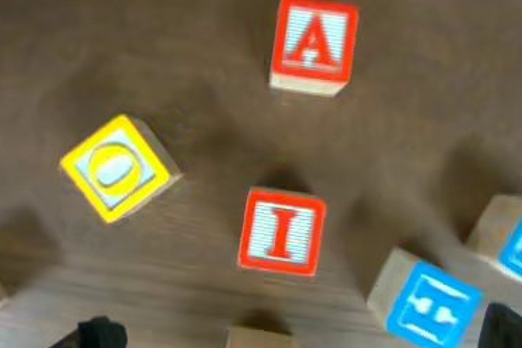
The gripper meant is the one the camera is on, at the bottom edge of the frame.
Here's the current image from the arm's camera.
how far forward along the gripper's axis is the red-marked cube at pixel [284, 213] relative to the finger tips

0.080 meters in the pointing direction.

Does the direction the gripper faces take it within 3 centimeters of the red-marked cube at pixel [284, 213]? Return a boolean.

true

